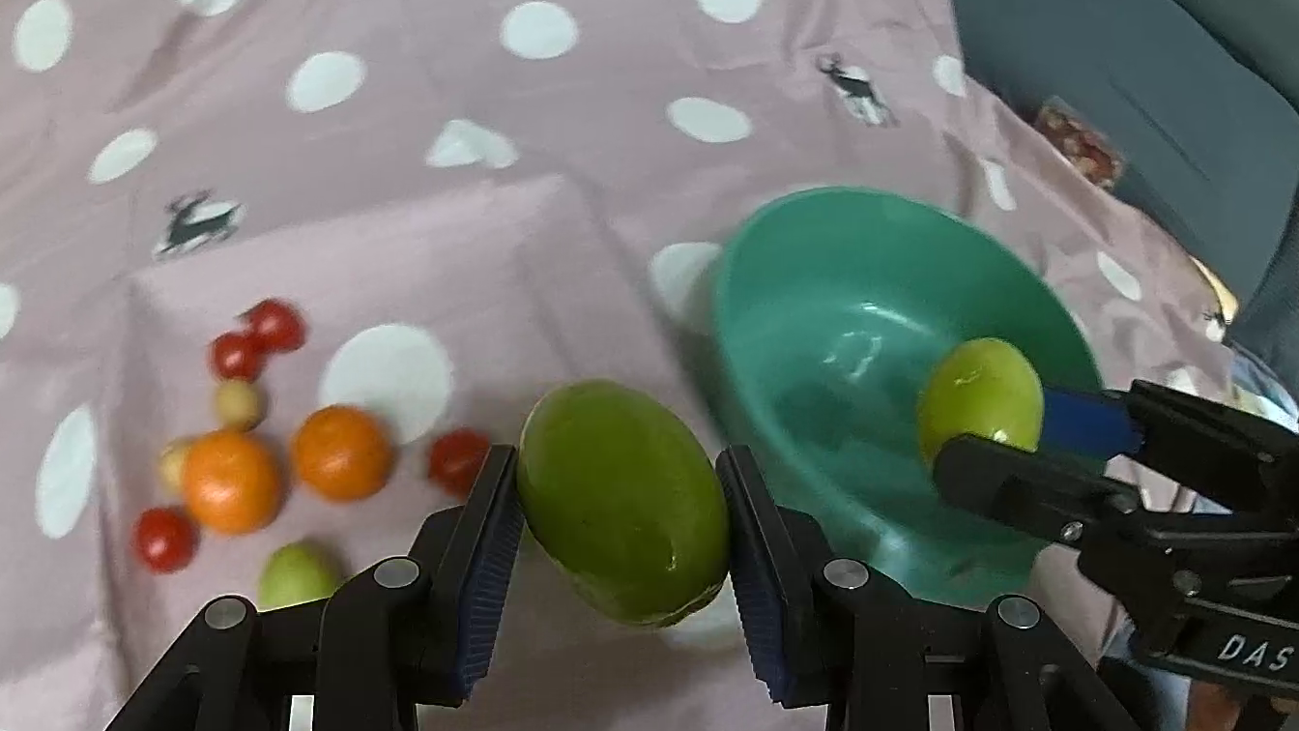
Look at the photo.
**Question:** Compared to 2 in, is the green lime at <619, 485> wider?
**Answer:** no

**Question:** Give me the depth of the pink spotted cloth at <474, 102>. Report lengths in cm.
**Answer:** 44.3 cm

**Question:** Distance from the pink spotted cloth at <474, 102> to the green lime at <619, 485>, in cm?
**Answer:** 41.7 cm

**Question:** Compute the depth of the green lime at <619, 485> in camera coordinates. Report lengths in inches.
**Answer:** 3.6 in

